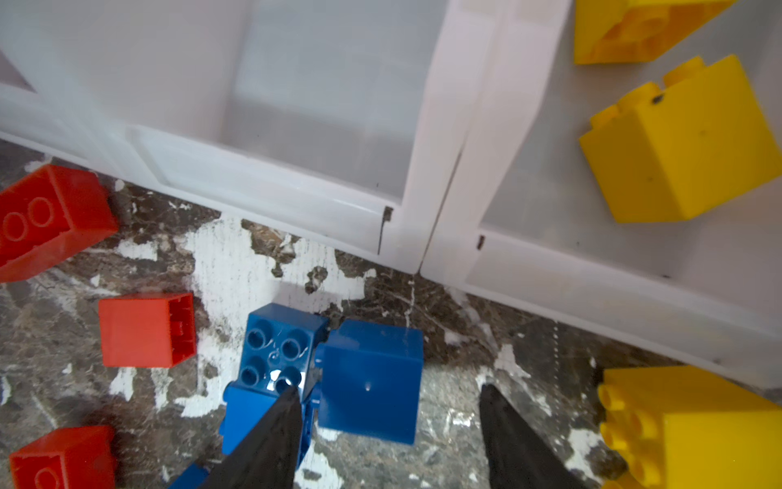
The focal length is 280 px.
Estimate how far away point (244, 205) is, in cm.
10.3
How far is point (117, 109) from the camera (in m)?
0.09
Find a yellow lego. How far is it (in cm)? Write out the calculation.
Position in the image: (680, 148)
Endpoints: (649, 82), (710, 209)
Apparent span = √((710 - 649)² + (209 - 82)²) = 141 px
Physical span ≈ 4.2 cm
Distance from the camera = focal length × physical span / apparent span = 280 × 4.2 / 141 = 8.3 cm
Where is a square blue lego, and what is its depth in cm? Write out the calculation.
Position in the image: (370, 357)
Endpoints: (322, 374), (419, 387)
Apparent span = √((419 - 322)² + (387 - 374)²) = 98 px
Physical span ≈ 3.7 cm
Distance from the camera = focal length × physical span / apparent span = 280 × 3.7 / 98 = 10.6 cm
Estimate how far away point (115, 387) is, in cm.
15.4
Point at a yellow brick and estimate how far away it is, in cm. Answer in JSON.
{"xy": [625, 31], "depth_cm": 9.8}
